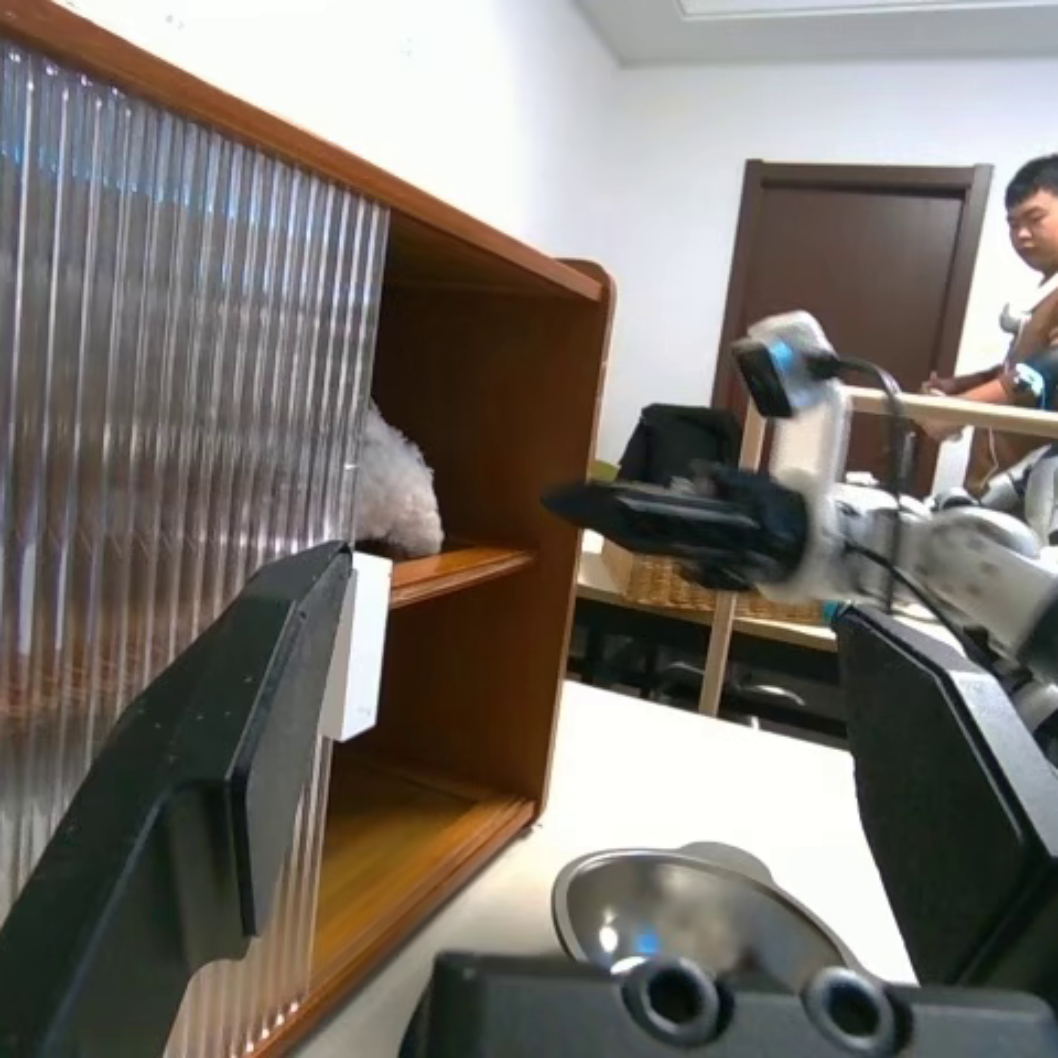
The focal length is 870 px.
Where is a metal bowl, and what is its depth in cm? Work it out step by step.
Location: (631, 904)
Edge pixels: (551, 899), (825, 926)
Size in the image = √((825 − 551)² + (926 − 899)²) = 275 px
Real size ≈ 12.9 cm
Depth = focal length × real size / size in the image = 870 × 12.9 / 275 = 40.8 cm
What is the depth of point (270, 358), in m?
0.271
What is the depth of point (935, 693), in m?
0.086
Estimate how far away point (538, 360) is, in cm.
52.4
